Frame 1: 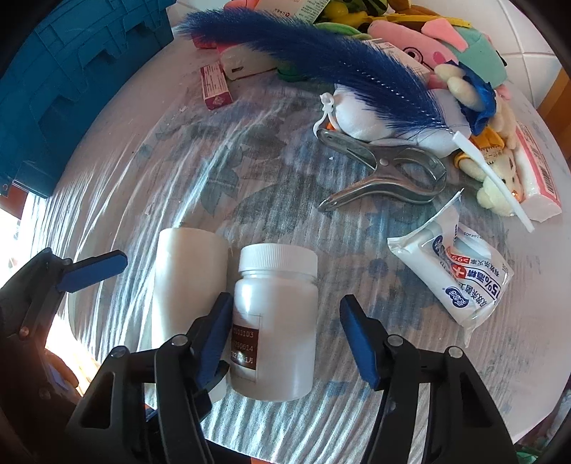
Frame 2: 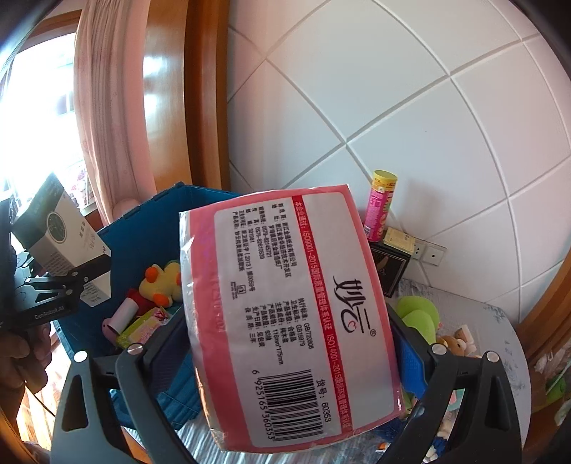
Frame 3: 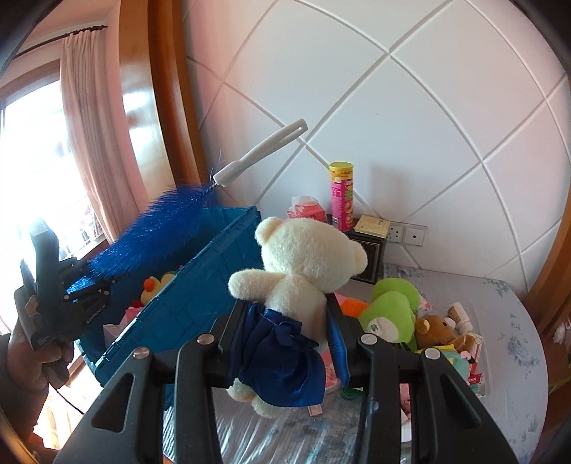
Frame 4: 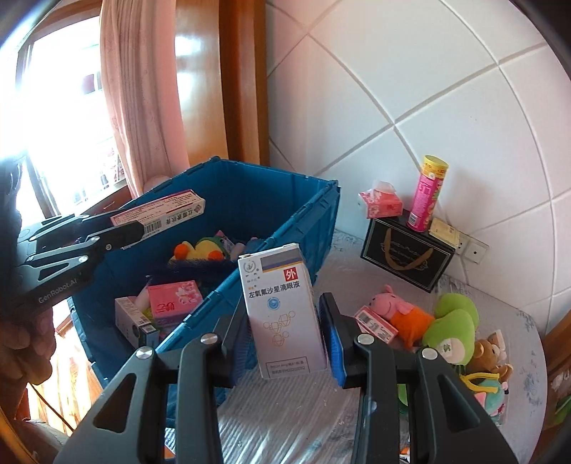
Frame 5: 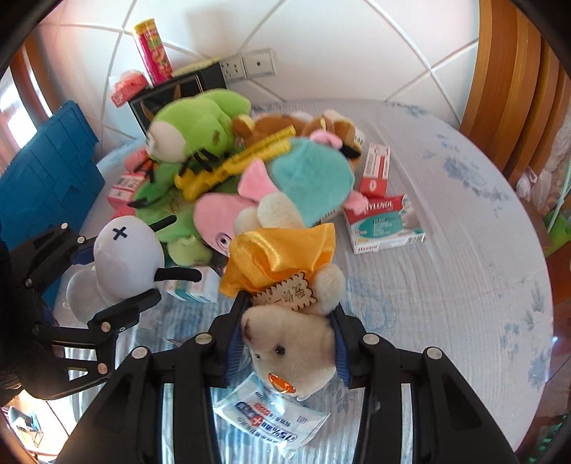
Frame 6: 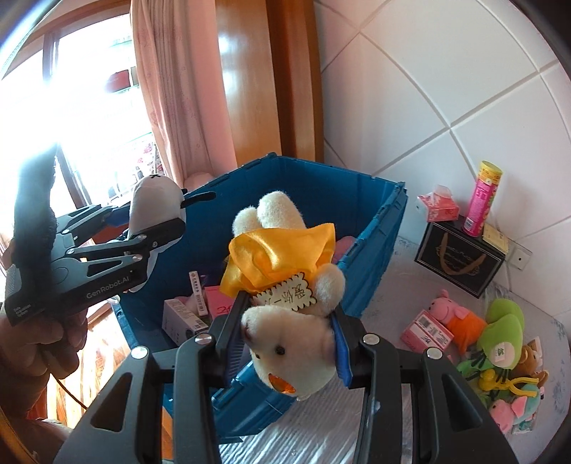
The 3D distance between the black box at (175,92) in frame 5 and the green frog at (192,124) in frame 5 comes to 31.4 centimeters.
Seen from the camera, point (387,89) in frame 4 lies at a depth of 46.6 centimeters.
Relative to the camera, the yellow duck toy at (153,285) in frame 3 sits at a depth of 59.9 centimeters.
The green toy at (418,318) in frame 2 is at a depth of 42.3 centimeters.
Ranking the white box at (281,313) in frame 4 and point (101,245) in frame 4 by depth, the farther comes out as point (101,245) in frame 4.
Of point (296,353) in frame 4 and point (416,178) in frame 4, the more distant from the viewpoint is point (416,178) in frame 4.
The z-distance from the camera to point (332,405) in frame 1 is 11.9 centimeters.
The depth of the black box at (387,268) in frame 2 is 62.8 centimeters.
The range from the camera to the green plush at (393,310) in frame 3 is 41.6 centimeters.
